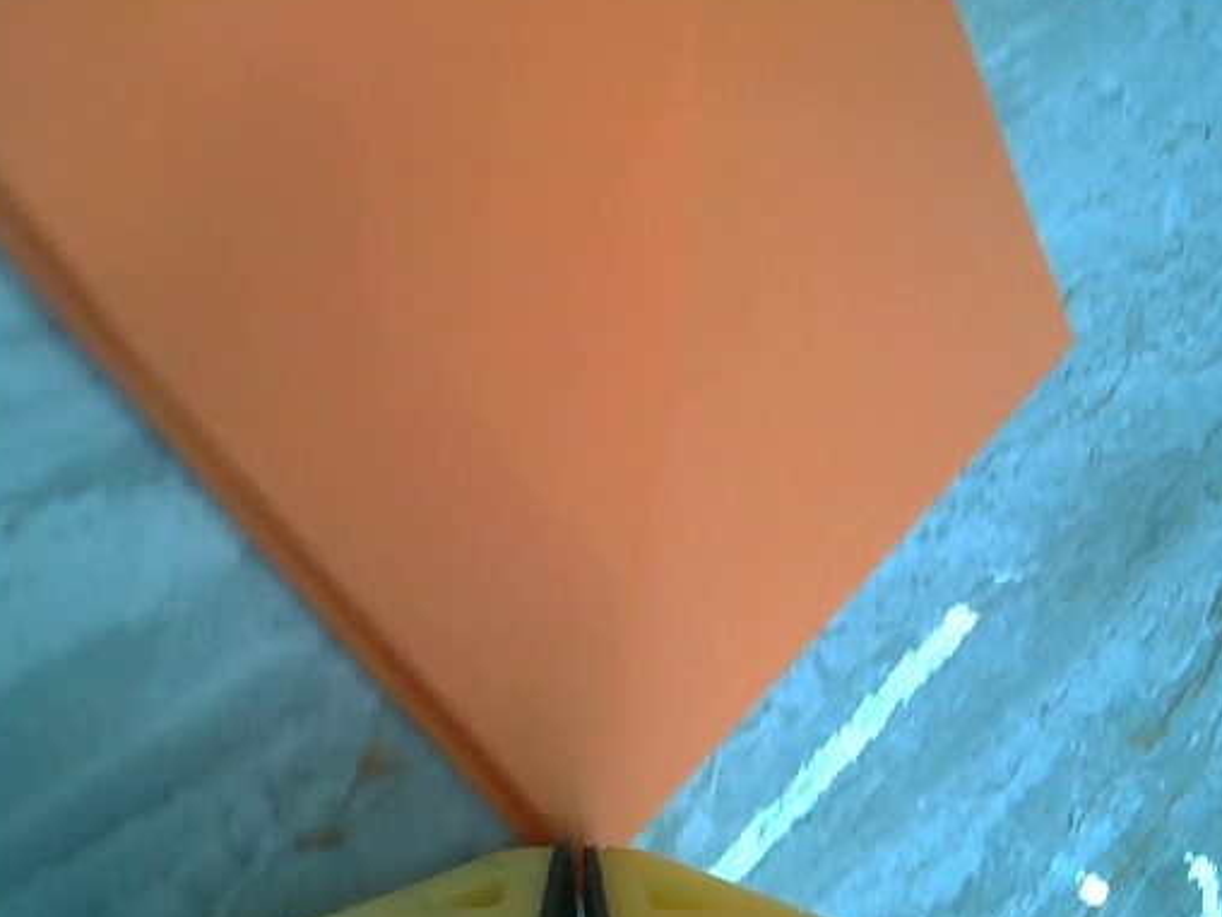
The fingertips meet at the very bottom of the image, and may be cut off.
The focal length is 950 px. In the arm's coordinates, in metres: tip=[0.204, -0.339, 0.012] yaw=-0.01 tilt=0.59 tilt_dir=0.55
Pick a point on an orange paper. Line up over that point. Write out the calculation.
Orange paper: at (578, 309)
Where the gripper would land: (562, 891)
Gap right in the picture ≈ 0.000 m
Gap up in the picture ≈ 0.056 m
Picture right, in the arm's axes = (cos(yaw), sin(yaw)) = (cos(-0.01), sin(-0.01)) = (1.000, -0.010)
Picture up, in the arm's axes = (-sin(yaw), cos(yaw)) = (0.010, 1.000)
Move = gap right × picture right + gap up × picture up = 0.000 × (1.000, -0.010) + 0.056 × (0.010, 1.000) = (0.001, 0.056) m
Goal = tip + move = (0.204, -0.339) + (0.001, 0.056) = (0.205, -0.283) m
Length of the move = √(0.001² + 0.056²) = 0.056 m
Lined up before moving (within 0.02 m)? 0.056 ≥ 0.02, so no
